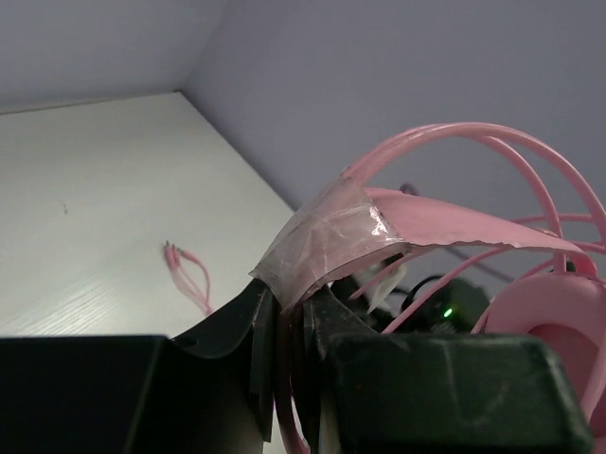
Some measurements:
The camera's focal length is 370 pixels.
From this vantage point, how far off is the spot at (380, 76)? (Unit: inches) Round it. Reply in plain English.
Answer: In camera coordinates, the spot at (380, 76) has a depth of 29 inches.
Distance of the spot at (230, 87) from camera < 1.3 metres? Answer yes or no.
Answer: yes
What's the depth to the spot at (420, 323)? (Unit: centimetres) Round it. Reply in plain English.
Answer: The depth of the spot at (420, 323) is 33 centimetres.
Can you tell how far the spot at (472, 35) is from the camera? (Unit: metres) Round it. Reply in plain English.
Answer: The spot at (472, 35) appears at a camera distance of 0.65 metres.
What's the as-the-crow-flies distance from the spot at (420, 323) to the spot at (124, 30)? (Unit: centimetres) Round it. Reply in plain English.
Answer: The distance separating the spot at (420, 323) and the spot at (124, 30) is roughly 68 centimetres.
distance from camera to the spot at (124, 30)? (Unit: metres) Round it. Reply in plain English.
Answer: Looking through the camera, the spot at (124, 30) is about 0.64 metres away.
